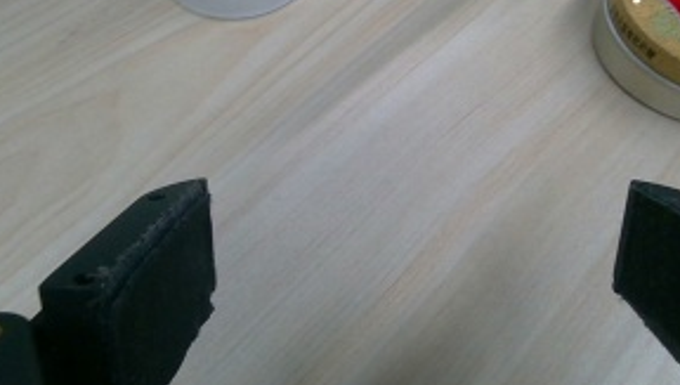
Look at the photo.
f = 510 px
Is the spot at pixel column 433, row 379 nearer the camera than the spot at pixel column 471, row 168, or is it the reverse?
The spot at pixel column 433, row 379.
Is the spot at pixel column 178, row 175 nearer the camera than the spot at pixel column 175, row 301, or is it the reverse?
The spot at pixel column 175, row 301.
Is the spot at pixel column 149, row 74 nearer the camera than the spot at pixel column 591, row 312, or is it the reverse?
The spot at pixel column 591, row 312.
